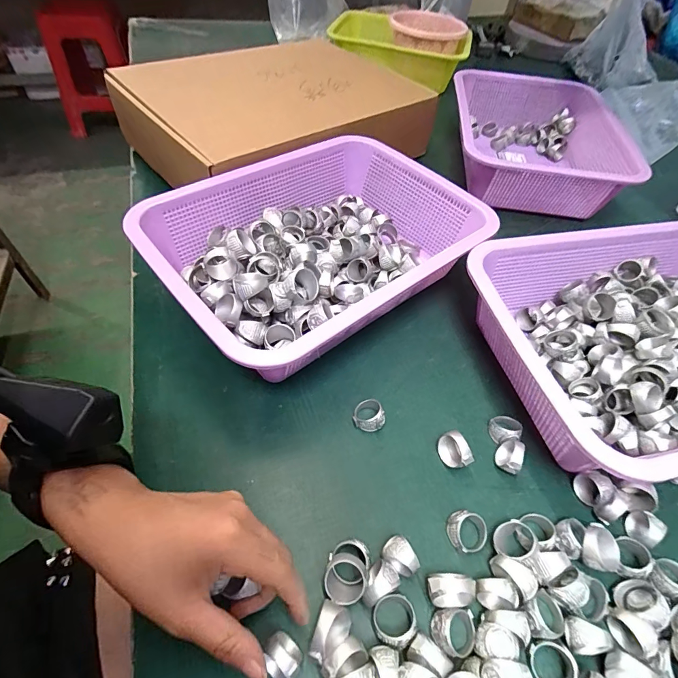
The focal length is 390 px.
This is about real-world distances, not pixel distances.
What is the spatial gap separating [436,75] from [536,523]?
0.782m

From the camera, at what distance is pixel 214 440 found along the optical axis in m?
0.310

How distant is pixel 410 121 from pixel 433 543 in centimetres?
51.0

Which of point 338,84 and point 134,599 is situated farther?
point 338,84

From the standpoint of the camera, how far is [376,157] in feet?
1.538

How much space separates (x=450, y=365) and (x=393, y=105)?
365 mm

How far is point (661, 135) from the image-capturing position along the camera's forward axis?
2.196 feet

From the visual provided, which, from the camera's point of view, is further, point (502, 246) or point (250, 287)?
point (502, 246)

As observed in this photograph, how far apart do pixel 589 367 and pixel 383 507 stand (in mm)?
219

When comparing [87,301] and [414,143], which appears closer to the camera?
[414,143]

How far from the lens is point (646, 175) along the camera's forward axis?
469 mm

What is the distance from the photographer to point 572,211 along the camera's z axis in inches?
20.54

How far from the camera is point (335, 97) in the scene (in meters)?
0.518

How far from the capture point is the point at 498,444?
0.321m

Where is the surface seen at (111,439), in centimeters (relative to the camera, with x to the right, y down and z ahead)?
(-12.7, 5.6, 21.9)

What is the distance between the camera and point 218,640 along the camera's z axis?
0.191 metres

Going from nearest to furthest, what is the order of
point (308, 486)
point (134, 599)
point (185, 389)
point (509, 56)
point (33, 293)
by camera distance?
point (134, 599) < point (308, 486) < point (185, 389) < point (509, 56) < point (33, 293)

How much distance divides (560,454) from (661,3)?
5.988ft

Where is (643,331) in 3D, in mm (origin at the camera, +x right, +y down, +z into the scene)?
(267, -6, 344)

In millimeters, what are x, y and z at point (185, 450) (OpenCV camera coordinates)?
(-118, 86, 302)

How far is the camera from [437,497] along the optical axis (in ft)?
0.967

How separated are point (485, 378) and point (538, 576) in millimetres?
163

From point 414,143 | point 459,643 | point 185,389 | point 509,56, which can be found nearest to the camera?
point 459,643
